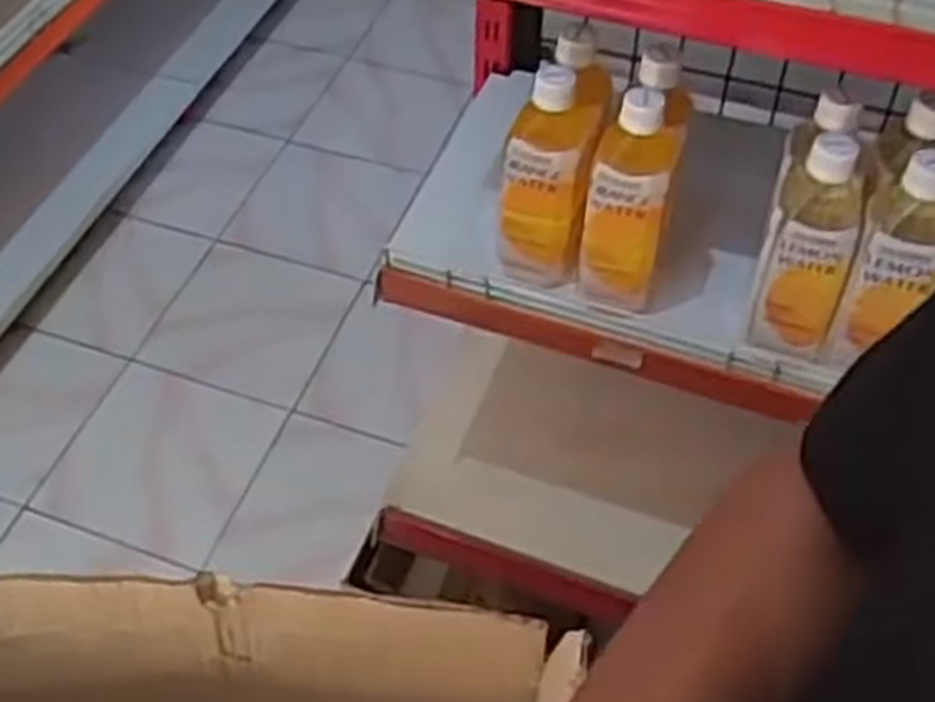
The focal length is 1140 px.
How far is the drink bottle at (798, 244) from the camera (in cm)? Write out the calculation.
Endpoints: (839, 132), (781, 353)
Physical span ≈ 16.8 cm
Apparent span = √((839 - 781)² + (353 - 132)²) = 228 px
Distance = focal length · physical span / apparent span = 1140 · 16.8 / 228 = 84.0 cm
